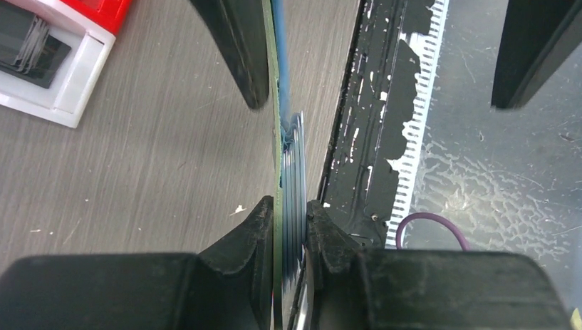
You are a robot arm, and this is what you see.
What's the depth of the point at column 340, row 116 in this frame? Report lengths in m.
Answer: 0.441 meters.
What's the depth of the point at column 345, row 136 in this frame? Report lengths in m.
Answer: 0.434 meters.
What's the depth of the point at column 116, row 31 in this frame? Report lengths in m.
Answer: 0.367 meters.
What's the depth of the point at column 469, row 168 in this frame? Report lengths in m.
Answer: 0.459 meters.
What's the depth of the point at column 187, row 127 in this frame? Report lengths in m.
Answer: 0.403 meters.
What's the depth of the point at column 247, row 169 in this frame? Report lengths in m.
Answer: 0.413 meters.
